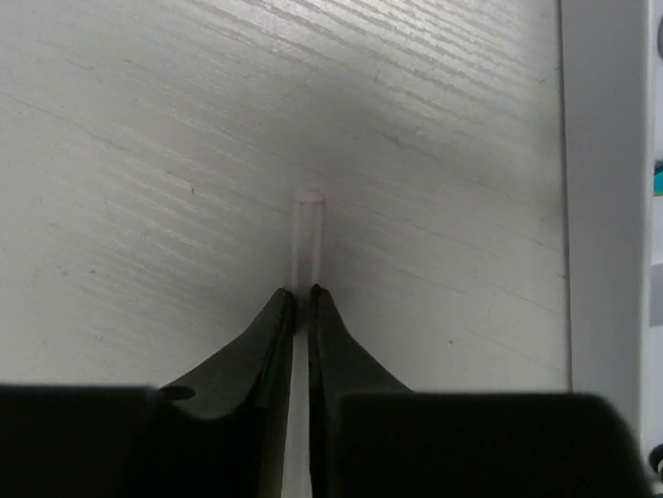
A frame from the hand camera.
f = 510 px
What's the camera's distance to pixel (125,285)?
14.7cm.
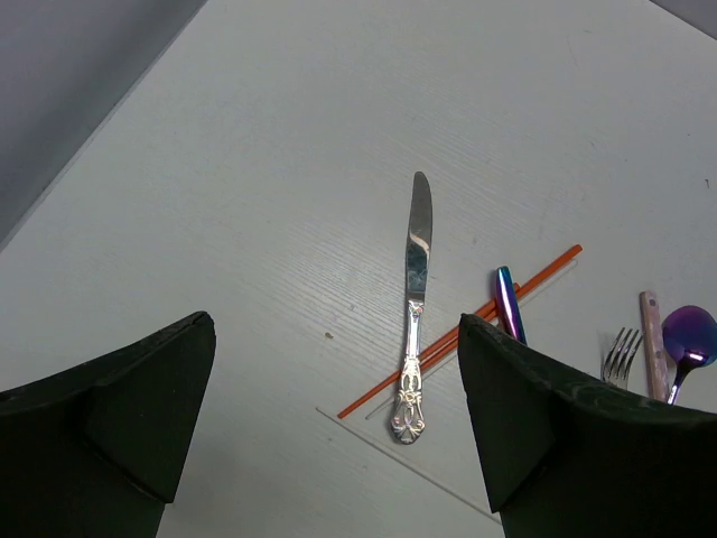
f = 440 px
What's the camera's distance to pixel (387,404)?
34.8cm.
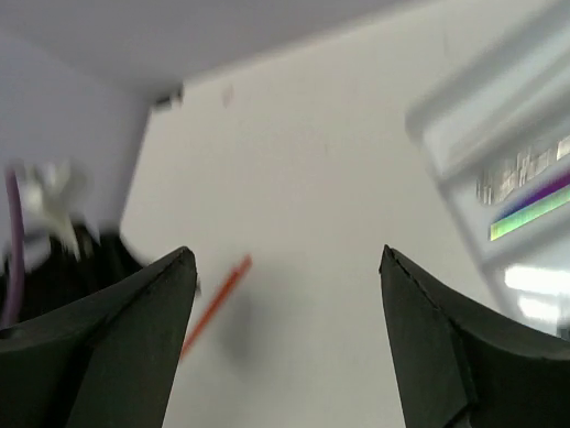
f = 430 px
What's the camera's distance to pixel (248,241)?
58.2cm.
